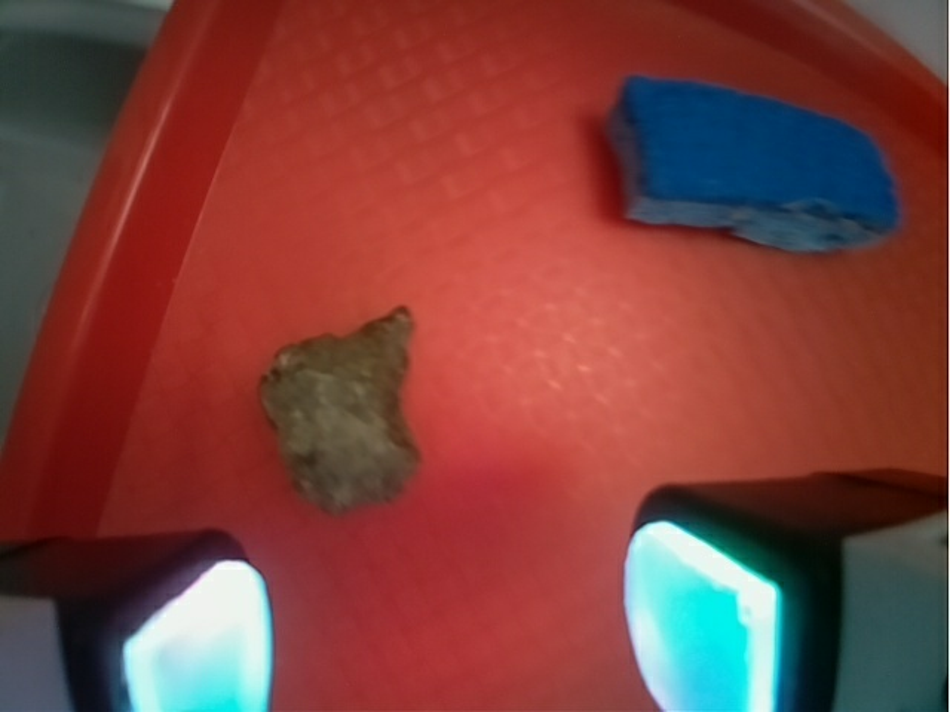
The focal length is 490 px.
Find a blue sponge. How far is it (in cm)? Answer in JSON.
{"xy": [748, 168], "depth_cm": 10.3}
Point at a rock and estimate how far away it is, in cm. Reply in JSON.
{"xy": [343, 413], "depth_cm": 8.2}
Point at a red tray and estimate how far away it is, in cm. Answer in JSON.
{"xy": [490, 135], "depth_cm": 11.5}
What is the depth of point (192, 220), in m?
0.107
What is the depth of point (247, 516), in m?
0.105
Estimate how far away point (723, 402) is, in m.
0.117
